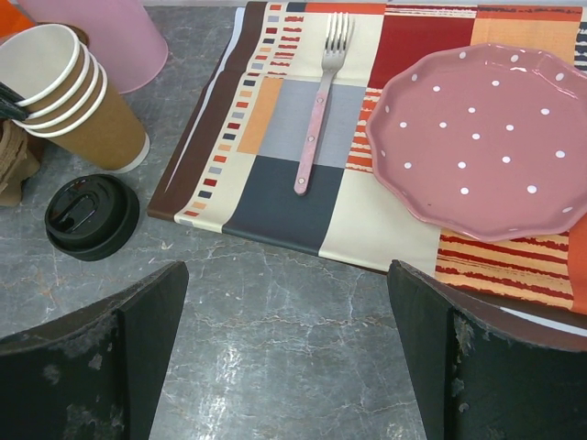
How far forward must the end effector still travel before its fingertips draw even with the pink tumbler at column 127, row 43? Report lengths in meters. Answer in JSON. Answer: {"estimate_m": 0.331}
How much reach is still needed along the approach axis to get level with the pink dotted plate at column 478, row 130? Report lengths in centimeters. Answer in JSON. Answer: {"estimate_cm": 18.3}
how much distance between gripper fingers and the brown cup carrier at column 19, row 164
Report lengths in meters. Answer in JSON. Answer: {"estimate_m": 0.385}
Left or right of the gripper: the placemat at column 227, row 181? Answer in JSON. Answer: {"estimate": "left"}
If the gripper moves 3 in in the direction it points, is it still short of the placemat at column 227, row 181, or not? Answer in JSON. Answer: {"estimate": true}
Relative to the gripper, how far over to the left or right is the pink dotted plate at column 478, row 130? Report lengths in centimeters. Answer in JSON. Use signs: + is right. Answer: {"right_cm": 16.8}
